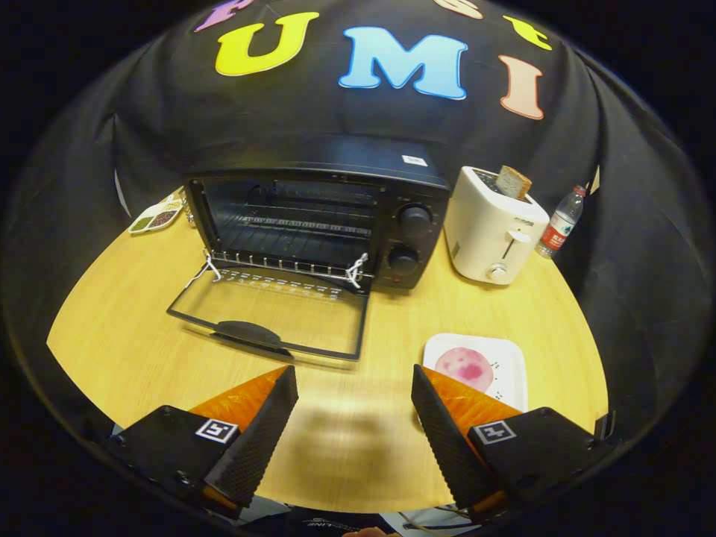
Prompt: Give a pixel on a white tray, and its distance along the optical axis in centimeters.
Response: [508, 358], 28 centimeters

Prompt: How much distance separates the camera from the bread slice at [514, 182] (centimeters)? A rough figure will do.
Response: around 35 centimeters

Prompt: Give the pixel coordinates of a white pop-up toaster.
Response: [493, 231]

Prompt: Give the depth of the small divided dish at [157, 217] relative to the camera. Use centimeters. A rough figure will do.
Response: around 45 centimeters

